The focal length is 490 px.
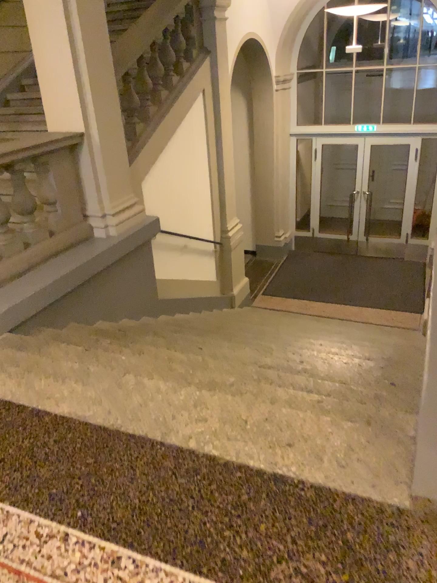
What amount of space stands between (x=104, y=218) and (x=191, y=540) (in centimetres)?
326

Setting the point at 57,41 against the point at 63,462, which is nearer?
the point at 63,462

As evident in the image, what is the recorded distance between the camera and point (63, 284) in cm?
360

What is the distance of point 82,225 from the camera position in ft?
13.8

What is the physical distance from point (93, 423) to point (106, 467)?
10.4 inches

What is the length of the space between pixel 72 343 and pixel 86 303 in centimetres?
121

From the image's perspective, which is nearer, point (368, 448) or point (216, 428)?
point (368, 448)

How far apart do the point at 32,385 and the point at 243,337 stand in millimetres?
2007

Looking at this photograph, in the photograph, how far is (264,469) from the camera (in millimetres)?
1782

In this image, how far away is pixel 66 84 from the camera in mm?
3871

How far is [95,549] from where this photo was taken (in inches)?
60.4

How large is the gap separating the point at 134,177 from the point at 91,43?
1.16 meters

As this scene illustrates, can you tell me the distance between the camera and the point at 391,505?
1612 millimetres

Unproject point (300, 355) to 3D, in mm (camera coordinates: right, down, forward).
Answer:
(593, 501, 3469)

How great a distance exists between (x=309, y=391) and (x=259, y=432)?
25.4 inches

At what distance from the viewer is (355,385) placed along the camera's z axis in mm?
2734

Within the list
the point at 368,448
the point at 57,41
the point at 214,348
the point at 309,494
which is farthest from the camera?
the point at 57,41

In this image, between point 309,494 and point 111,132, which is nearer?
point 309,494

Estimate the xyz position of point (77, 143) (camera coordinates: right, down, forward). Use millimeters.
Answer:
(-1129, -1141, 3912)

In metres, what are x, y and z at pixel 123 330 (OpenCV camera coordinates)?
(-0.74, 0.35, 3.81)

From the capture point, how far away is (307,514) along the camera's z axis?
1.60m

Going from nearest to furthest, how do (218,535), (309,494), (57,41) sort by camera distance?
(218,535), (309,494), (57,41)

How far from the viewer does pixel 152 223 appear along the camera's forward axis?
4.50 meters
